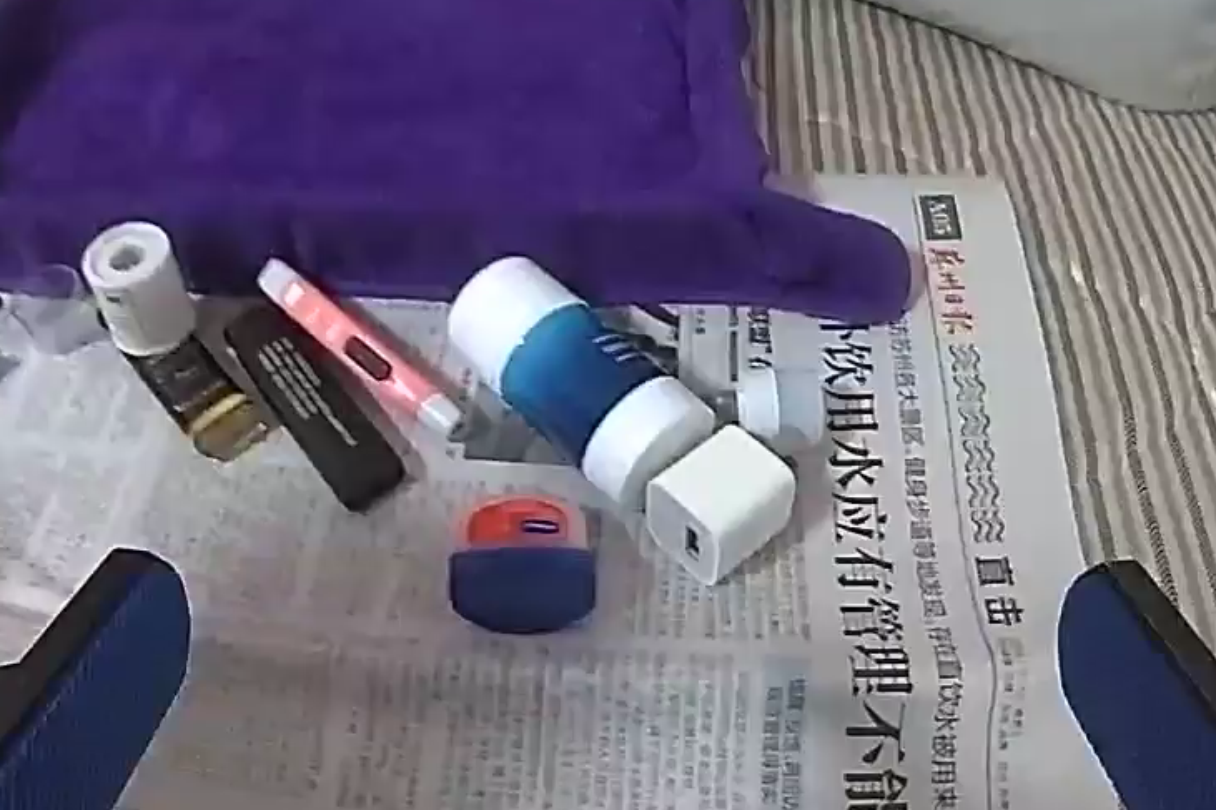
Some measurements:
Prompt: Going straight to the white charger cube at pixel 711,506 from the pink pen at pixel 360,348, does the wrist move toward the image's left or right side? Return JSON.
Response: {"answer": "right"}

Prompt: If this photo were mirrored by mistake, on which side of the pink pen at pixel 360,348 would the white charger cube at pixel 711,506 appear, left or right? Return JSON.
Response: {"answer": "left"}

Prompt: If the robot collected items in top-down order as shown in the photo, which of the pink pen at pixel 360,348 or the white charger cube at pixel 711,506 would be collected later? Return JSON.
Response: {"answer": "the white charger cube"}

